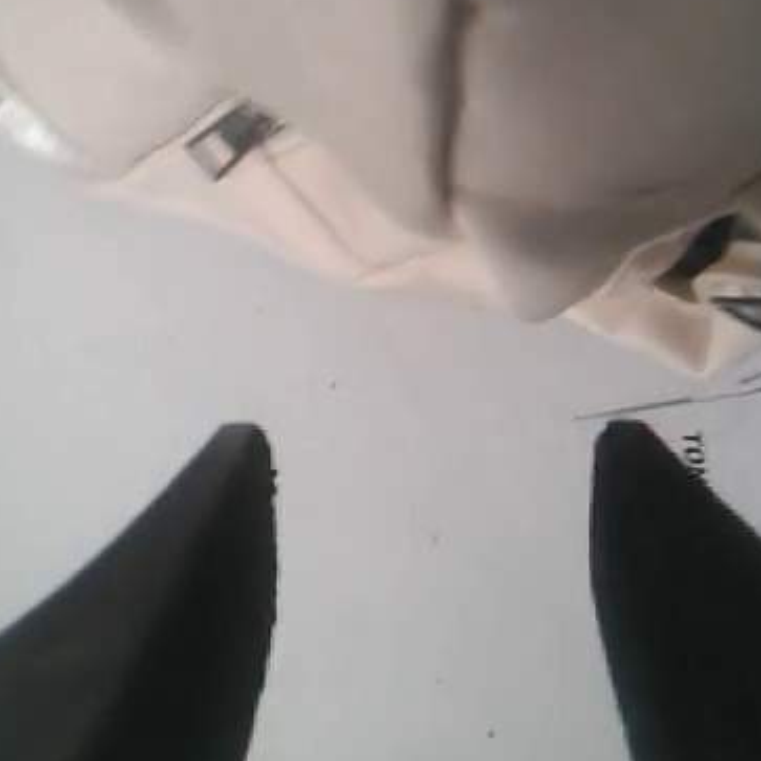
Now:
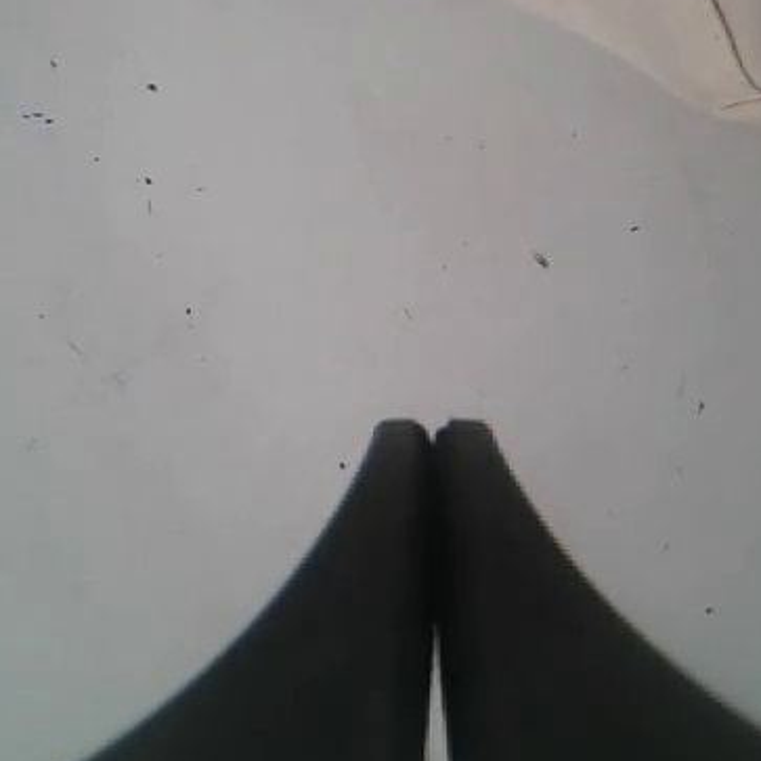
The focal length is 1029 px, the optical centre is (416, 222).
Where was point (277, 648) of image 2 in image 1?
on the gripper
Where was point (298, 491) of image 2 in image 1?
hidden
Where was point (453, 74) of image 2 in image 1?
[129, 284]
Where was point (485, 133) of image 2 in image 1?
[172, 332]
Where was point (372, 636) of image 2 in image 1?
on the gripper
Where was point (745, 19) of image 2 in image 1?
[335, 213]
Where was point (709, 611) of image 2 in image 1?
[490, 737]
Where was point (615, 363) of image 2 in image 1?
[347, 521]
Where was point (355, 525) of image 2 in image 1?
on the gripper
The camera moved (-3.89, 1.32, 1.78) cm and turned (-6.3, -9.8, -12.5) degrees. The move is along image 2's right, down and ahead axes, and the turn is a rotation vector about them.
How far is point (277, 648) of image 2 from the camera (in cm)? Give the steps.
In image 1: it moves with the camera, so can't triangulate
Depth ~ 7.3 cm
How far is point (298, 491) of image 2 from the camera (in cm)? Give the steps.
In image 1: hidden, so can't triangulate
Depth ~ 31.0 cm
